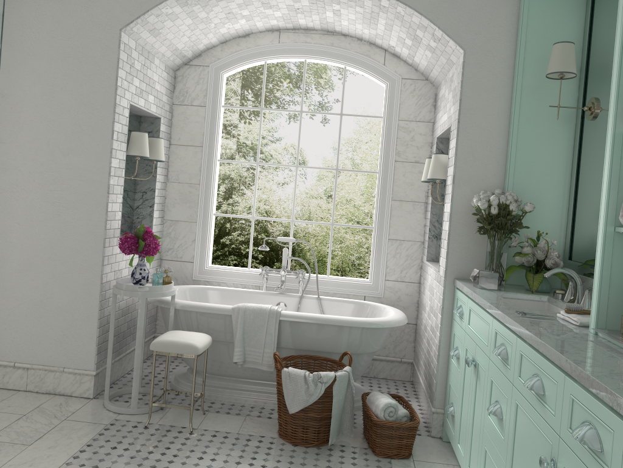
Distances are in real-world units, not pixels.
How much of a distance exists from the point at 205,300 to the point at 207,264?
17.5 inches

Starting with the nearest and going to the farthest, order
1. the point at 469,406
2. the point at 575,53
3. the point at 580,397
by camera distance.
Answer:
the point at 580,397 → the point at 469,406 → the point at 575,53

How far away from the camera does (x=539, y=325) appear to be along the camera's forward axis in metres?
2.34

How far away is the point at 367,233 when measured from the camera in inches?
399

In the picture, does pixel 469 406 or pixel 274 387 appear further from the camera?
pixel 274 387

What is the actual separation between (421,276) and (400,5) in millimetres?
2402

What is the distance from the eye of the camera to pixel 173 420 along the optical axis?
376 centimetres

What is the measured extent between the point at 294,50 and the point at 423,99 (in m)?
1.30

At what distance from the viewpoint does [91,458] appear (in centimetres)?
315

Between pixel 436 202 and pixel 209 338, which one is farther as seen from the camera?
pixel 436 202

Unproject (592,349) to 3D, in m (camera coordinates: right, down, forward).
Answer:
(1.03, 0.50, 1.97)

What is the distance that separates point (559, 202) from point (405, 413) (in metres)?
1.77

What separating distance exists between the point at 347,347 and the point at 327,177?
20.8ft

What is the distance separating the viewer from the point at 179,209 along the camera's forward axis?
5.20 meters

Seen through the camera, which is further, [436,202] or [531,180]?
[436,202]

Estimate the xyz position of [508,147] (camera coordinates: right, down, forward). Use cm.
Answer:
(137, -44, 376)

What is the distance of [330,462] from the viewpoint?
3343 mm

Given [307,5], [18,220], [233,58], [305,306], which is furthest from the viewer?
[233,58]

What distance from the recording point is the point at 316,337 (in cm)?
407

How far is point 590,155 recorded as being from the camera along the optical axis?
344 cm

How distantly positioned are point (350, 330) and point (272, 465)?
1157 millimetres

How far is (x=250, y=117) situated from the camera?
33.8ft

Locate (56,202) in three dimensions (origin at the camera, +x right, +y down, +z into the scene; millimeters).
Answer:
(-1909, -65, 4031)
